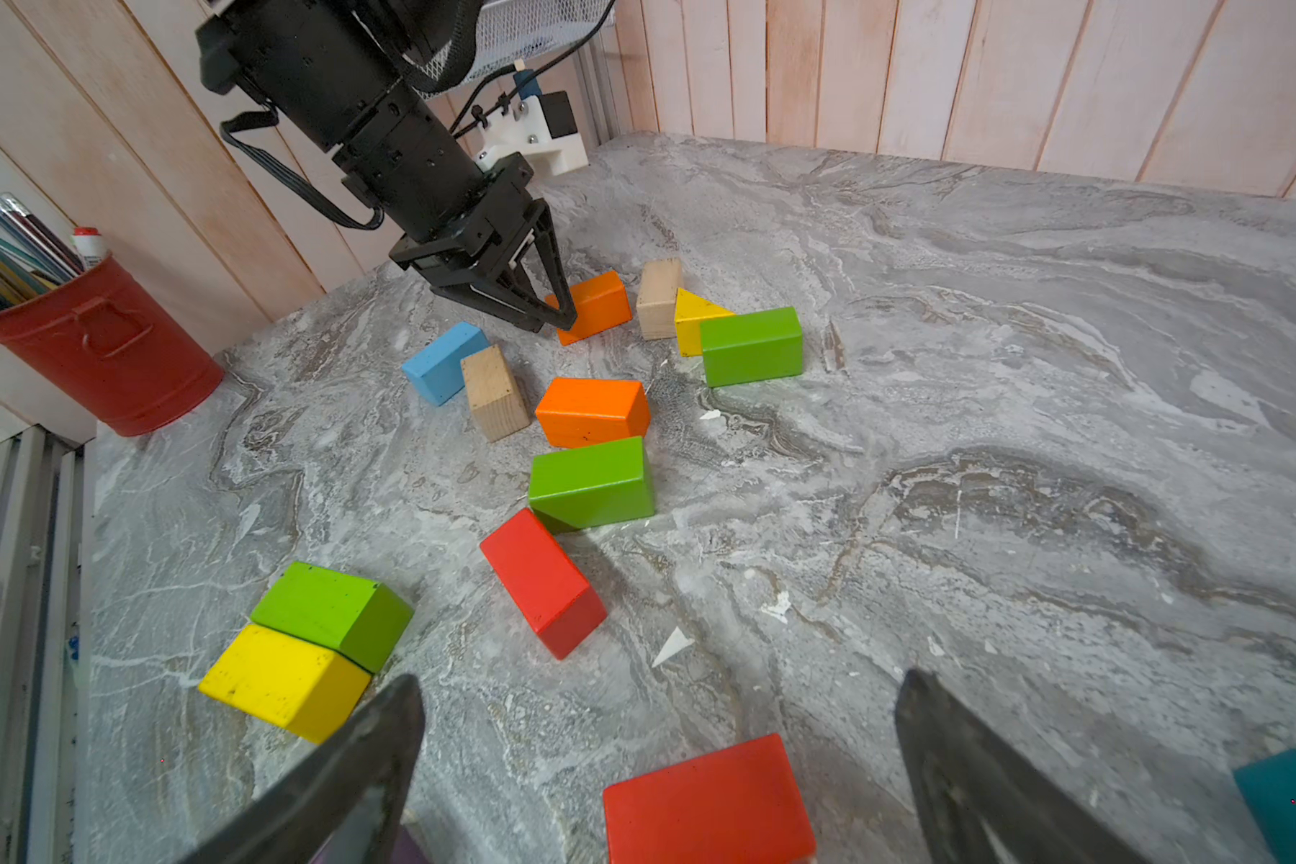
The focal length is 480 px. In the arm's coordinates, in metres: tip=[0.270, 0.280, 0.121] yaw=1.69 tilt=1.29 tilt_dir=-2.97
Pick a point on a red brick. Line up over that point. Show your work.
Red brick: at (708, 801)
Where the gripper would land: (715, 801)
Error right in the picture ≈ -0.002 m
Error up in the picture ≈ 0.000 m
Picture right, in the arm's axes = (cos(yaw), sin(yaw)) = (cos(1.69), sin(1.69)) = (-0.119, 0.993)
Picture up, in the arm's axes = (-sin(yaw), cos(yaw)) = (-0.993, -0.119)
Move = error right × picture right + error up × picture up = -0.002 × (-0.119, 0.993) + 0.000 × (-0.993, -0.119) = (0.000, -0.002) m
New position = tip + move = (0.270, 0.280) + (0.000, -0.002) = (0.270, 0.278) m
Distance to move = √(0.000² + (-0.002)²) = 0.002 m
Lined up to begin with (within 0.02 m)? 0.002 < 0.02, so yes
